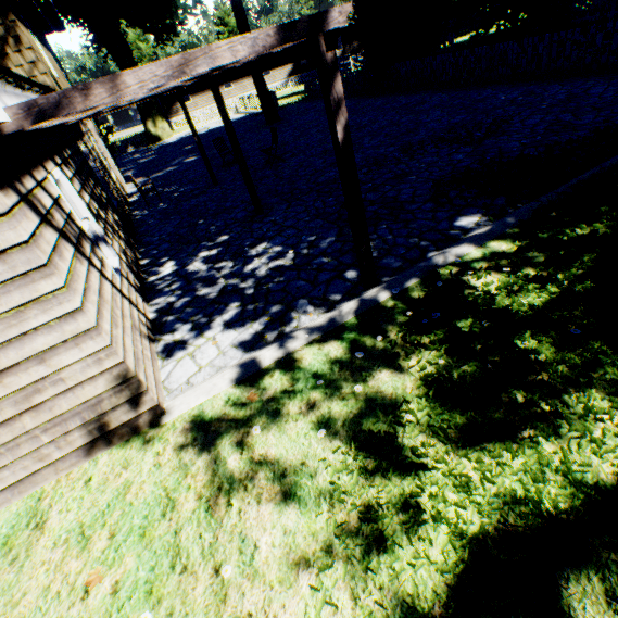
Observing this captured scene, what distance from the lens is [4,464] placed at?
11.4 feet

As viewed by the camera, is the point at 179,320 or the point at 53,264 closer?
the point at 53,264

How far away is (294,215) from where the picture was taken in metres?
8.06

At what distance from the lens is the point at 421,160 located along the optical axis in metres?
8.77

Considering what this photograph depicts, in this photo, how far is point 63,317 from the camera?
311 centimetres

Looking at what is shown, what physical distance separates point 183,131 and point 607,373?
123 ft

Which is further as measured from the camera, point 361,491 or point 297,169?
point 297,169

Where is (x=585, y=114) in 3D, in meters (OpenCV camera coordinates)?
(6.66, -4.69, 8.28)

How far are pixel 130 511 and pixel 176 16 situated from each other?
41.9 m

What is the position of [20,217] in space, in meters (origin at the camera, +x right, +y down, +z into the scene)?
(-2.37, -0.75, 2.80)

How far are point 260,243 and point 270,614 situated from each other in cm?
603

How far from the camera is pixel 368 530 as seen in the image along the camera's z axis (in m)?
2.65

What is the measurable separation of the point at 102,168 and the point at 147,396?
32.0ft

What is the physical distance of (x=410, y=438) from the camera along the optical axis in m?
3.11

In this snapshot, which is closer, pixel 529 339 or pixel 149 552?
pixel 149 552

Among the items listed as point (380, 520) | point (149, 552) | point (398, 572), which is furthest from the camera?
point (149, 552)

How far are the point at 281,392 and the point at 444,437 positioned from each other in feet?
5.66

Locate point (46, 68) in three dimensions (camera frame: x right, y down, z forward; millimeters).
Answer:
(-7424, -6790, 9498)

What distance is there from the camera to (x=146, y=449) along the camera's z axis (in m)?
3.80

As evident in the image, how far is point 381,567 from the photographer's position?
2460 millimetres

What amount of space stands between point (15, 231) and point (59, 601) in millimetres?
2950

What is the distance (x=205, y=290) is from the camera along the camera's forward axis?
629cm

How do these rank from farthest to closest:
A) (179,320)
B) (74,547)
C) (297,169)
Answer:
(297,169) > (179,320) > (74,547)
